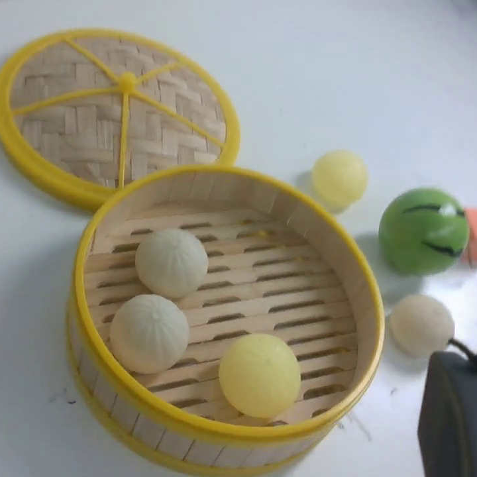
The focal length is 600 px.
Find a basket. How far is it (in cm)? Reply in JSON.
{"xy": [287, 289], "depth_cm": 47.0}
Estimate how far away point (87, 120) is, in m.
0.510
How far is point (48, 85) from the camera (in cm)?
52.8
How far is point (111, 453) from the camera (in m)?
0.383
